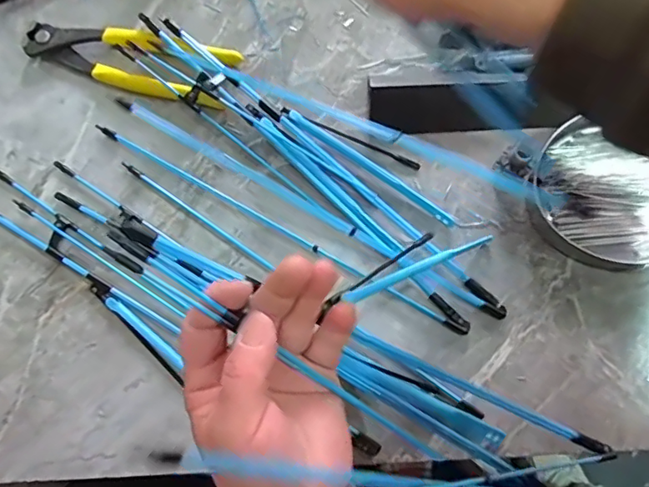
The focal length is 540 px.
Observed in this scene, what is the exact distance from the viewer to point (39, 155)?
15.99 inches

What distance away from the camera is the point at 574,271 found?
382 millimetres

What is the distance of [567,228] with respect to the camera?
0.388 meters

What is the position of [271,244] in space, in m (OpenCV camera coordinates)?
(-0.039, 0.001, 0.392)

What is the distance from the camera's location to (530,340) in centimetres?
36.9

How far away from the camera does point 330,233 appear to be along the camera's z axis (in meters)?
0.386

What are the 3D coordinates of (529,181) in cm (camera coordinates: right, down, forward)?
(14.8, -4.5, 39.0)

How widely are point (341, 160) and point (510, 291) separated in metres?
0.152

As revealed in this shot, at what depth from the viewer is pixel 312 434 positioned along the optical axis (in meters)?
0.260

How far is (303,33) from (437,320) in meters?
0.247

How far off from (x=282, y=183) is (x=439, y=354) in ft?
0.543

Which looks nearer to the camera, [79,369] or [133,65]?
[79,369]

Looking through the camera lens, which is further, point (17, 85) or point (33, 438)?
point (17, 85)

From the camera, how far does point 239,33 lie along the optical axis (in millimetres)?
431

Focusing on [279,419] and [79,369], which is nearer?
[279,419]

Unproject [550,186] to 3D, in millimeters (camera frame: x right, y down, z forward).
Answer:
(162, -41, 388)

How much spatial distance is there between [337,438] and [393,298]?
0.432 ft

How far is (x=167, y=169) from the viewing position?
39.8cm

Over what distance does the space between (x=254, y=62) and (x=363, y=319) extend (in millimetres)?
217

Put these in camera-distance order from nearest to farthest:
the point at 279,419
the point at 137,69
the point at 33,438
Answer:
the point at 279,419
the point at 33,438
the point at 137,69

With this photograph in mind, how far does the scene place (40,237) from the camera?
0.386 m

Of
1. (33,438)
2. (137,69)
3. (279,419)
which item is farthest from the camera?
(137,69)

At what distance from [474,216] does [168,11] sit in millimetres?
294
